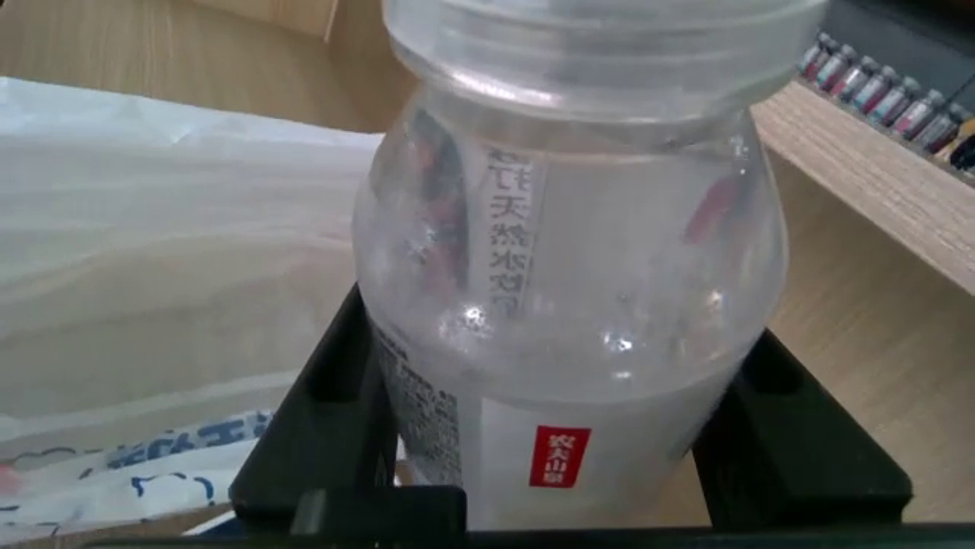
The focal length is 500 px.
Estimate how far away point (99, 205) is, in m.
0.249
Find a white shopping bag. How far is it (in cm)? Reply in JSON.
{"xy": [177, 205], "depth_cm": 27.3}
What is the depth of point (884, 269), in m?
0.313
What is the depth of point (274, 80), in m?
0.616
